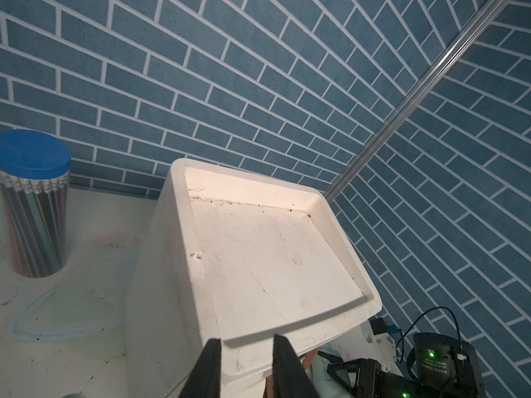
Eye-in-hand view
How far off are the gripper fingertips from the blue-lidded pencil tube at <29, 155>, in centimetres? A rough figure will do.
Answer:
30 centimetres
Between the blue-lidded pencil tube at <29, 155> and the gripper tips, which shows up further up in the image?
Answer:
the blue-lidded pencil tube at <29, 155>
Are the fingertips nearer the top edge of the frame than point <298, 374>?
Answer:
yes
